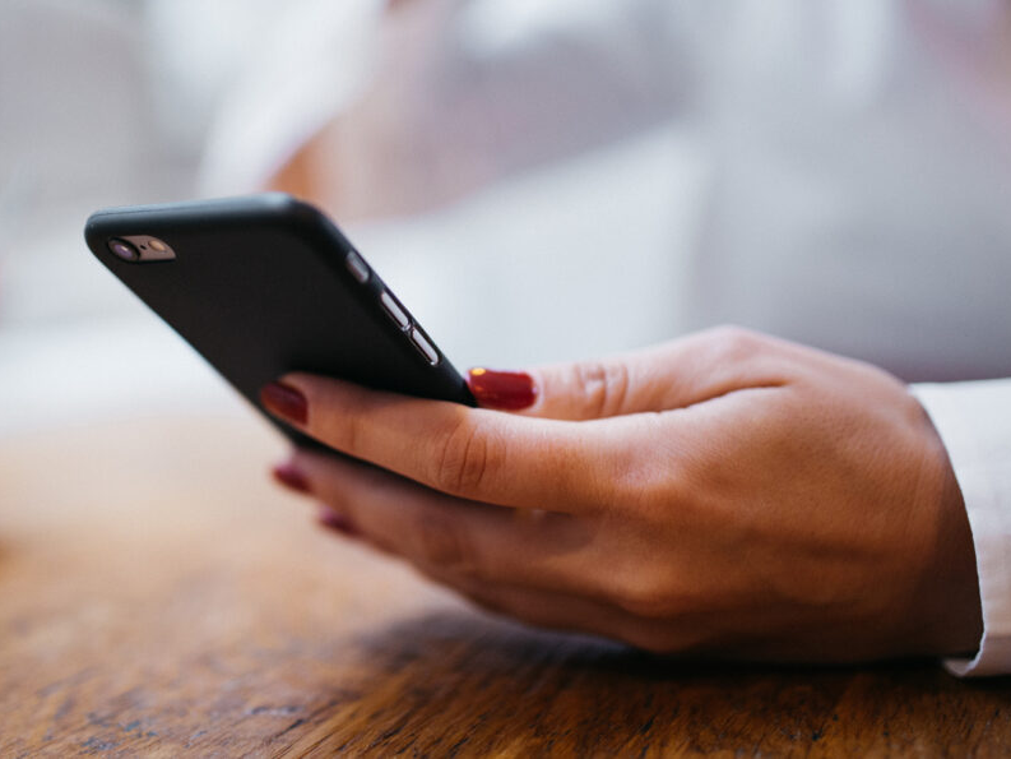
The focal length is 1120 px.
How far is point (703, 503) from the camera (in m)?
0.254
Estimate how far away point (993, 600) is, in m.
0.254
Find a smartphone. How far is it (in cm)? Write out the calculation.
Pixel: (270, 296)
Edges: (91, 218), (473, 399)
Size in the image = √((473 - 91)² + (399 - 218)²) = 423 px
Real size ≈ 9.0 cm
Distance = focal length × real size / size in the image = 1120 × 9.0 / 423 = 23.8 cm
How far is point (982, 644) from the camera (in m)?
0.252
